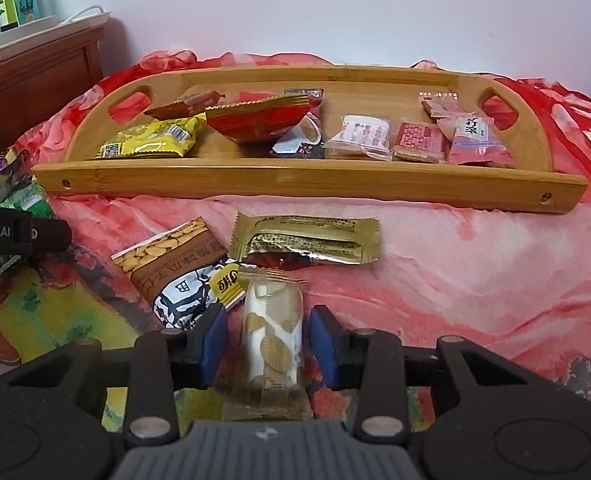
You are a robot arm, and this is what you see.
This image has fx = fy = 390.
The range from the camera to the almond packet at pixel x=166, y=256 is 0.194 m.
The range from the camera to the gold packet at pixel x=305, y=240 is 0.202 m.
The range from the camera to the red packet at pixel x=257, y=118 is 0.241 m.
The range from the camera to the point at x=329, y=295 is 0.183 m.
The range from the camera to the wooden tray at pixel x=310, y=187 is 0.231 m.
